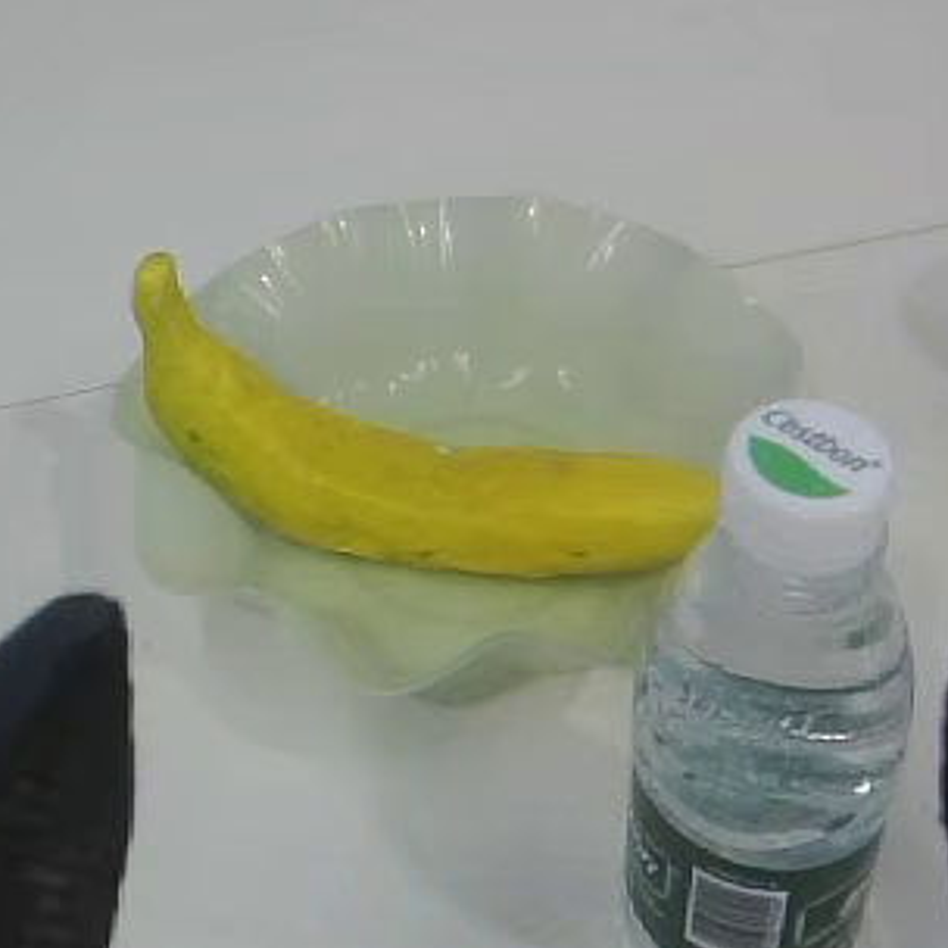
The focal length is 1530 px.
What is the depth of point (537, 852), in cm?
41.8
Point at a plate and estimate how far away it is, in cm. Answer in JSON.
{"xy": [450, 285], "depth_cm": 55.8}
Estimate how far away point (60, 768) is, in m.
0.103
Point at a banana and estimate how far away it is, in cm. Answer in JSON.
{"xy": [397, 484], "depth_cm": 48.0}
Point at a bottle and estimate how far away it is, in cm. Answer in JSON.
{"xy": [765, 756], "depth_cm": 31.2}
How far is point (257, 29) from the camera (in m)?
0.766
